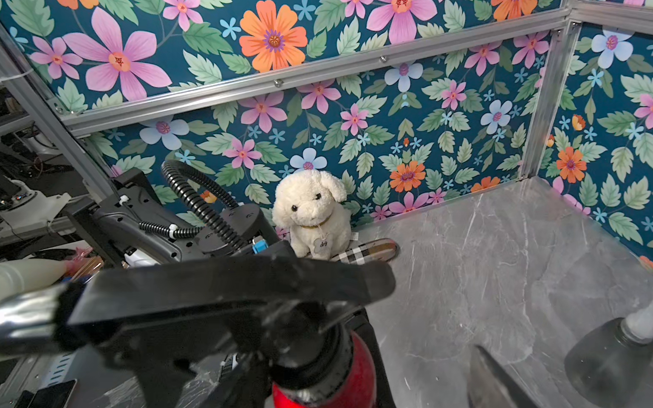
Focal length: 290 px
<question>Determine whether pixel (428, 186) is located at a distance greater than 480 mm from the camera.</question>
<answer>yes</answer>
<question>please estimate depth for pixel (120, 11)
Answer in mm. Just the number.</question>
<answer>478</answer>
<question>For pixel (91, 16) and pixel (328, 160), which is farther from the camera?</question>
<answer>pixel (328, 160)</answer>
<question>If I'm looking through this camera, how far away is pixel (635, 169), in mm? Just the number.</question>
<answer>511</answer>
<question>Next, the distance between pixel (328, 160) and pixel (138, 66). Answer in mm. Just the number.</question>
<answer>385</answer>
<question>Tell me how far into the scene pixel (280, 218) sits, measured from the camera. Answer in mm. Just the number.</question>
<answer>612</answer>
